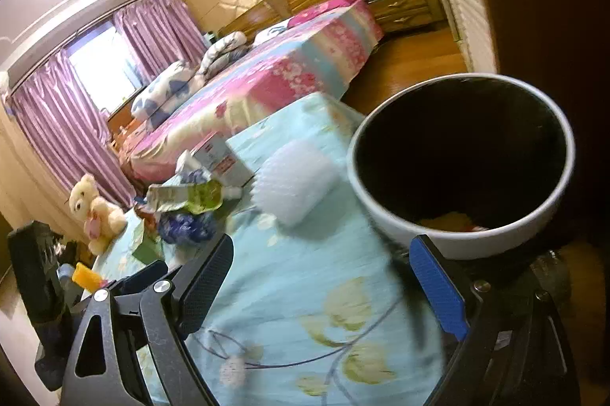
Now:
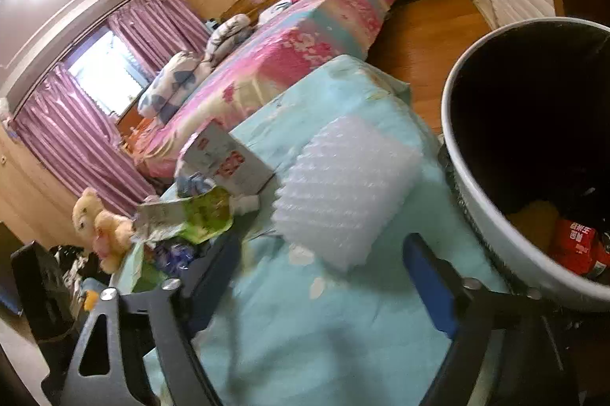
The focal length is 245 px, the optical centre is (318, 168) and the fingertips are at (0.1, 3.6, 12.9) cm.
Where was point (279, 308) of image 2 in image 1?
[248, 254]
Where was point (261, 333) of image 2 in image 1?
[234, 270]
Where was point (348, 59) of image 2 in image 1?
[319, 97]
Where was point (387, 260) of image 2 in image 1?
[313, 223]
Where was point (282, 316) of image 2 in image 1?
[249, 258]
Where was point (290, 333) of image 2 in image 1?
[252, 268]
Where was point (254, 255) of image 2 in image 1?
[234, 225]
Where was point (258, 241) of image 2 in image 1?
[238, 215]
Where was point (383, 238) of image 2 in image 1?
[313, 212]
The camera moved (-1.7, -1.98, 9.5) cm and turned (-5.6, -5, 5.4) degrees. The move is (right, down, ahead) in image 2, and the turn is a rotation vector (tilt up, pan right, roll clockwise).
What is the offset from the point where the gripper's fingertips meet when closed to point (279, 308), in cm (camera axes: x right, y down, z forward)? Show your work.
In image 1: (248, 254)
Lens distortion: too large to triangulate
Depth ≈ 12.7 cm
Right of the camera ≈ -2.3 cm
Down from the camera ≈ 8.3 cm
Offset = (right, down, depth) - fingertips = (-2.3, 8.3, 12.7) - (0.1, 3.6, 12.9) = (-2.4, 4.7, -0.2) cm
If I closed now, would that point be between the fingertips? no
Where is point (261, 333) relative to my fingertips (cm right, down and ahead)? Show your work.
In image 1: (234, 270)
Lens distortion: too large to triangulate
Depth ≈ 12.1 cm
Right of the camera ≈ -3.5 cm
Down from the camera ≈ 10.1 cm
Offset = (right, down, depth) - fingertips = (-3.5, 10.1, 12.1) - (0.1, 3.6, 12.9) = (-3.6, 6.5, -0.8) cm
If I closed now, would that point be between the fingertips? no
